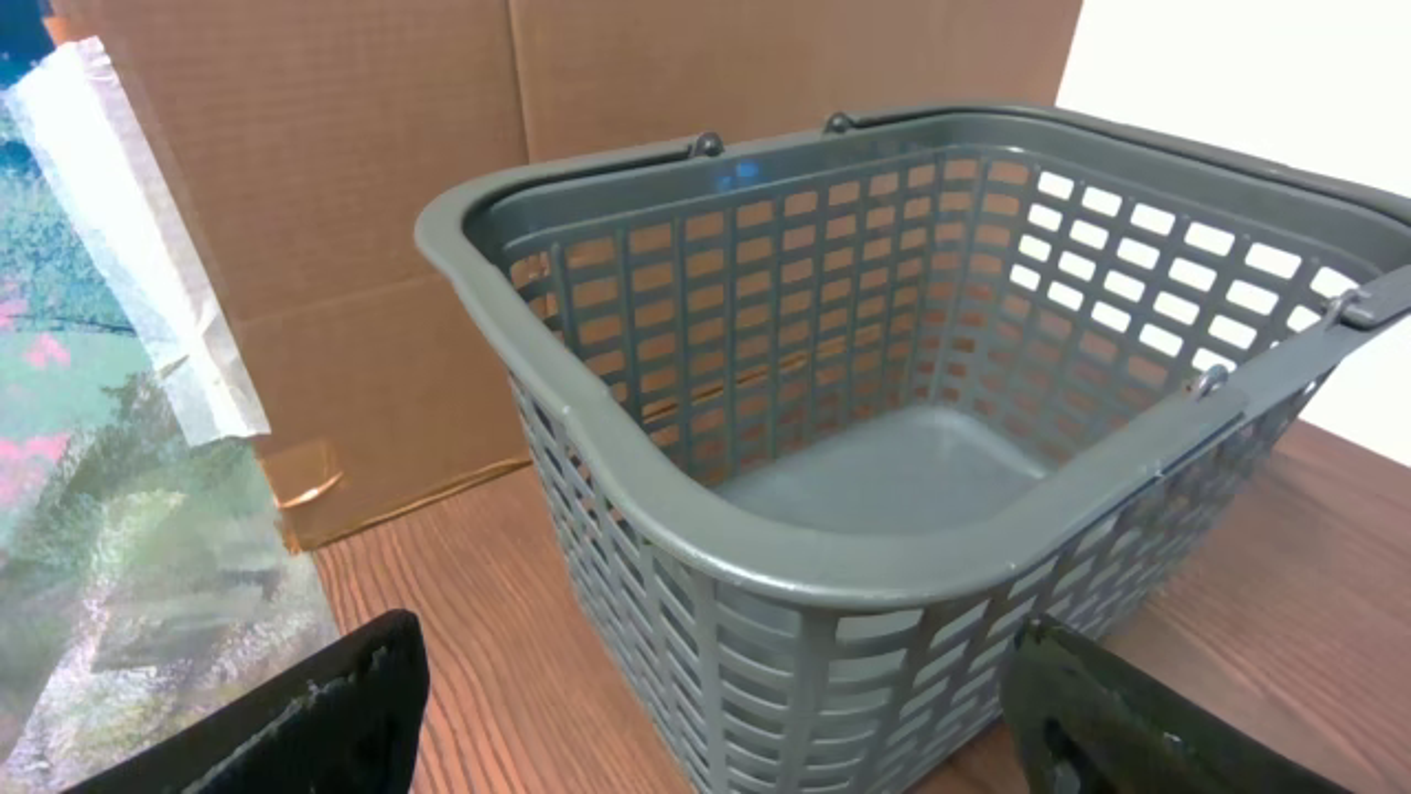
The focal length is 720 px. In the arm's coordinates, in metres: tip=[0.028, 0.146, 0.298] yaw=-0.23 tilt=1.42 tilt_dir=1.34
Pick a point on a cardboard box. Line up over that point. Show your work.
Cardboard box: pixel (325, 109)
Spot straight below the gripper: (698, 774)
Offset right in the picture ≈ -0.209 m
Offset up in the picture ≈ 0.345 m
Picture right, in the arm's axes = (cos(yaw), sin(yaw)) = (cos(-0.23), sin(-0.23)) = (0.974, -0.228)
Picture up, in the arm's axes = (-sin(yaw), cos(yaw)) = (0.228, 0.974)
Move = offset right × picture right + offset up × picture up = -0.209 × (0.974, -0.228) + 0.345 × (0.228, 0.974) = (-0.125, 0.384) m
Goal = tip + move = (0.028, 0.146) + (-0.125, 0.384) = (-0.097, 0.530) m
Distance to move = √((-0.125)² + 0.384²) = 0.404 m
Lined up before moving (within 0.02 m)? 0.404 ≥ 0.02, so no
